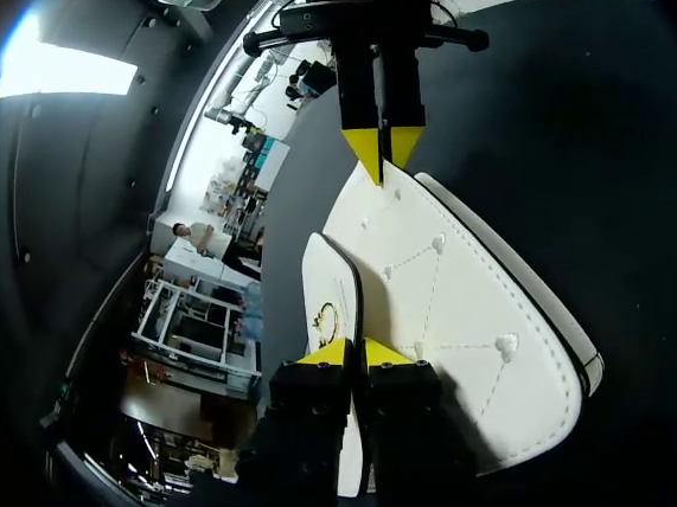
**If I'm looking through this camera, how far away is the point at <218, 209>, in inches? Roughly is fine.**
222 in

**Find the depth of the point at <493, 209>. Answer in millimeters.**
130 mm

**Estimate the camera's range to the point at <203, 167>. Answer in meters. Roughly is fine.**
5.18 m

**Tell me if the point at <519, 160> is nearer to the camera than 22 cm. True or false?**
True

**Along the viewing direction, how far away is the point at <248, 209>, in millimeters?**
4904 mm

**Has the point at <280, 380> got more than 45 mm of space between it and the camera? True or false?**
True

